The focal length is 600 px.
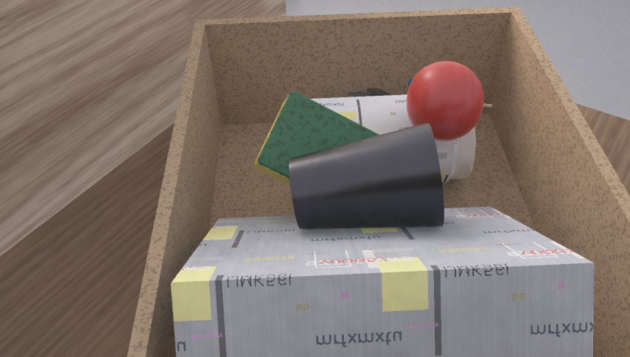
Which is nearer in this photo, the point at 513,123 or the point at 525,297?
the point at 525,297

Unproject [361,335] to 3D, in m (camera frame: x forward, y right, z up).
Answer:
(0.306, 0.024, -0.080)

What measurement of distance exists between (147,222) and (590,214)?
361 millimetres

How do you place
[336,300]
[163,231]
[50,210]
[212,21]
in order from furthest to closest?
[50,210] > [212,21] > [163,231] > [336,300]

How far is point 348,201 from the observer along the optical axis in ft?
1.252

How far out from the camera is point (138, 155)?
1.964 feet

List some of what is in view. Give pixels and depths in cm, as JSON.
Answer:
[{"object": "box", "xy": [383, 291], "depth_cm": 30.4}, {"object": "cup", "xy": [371, 183], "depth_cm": 37.7}, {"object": "key", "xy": [369, 92], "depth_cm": 55.4}]

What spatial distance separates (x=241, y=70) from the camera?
1.903ft

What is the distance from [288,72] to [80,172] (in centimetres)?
23.8

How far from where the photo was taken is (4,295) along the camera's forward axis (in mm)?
481

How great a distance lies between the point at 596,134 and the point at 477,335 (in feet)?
1.255

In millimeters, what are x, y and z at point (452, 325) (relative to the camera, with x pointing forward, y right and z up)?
(306, 70, -75)

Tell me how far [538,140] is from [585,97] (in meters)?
1.846

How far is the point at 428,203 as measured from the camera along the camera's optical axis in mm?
375

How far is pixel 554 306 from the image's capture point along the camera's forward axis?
0.306m

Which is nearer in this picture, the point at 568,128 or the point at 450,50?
the point at 568,128

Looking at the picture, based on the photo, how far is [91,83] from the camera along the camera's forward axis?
58.3 centimetres

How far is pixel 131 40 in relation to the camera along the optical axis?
606 mm
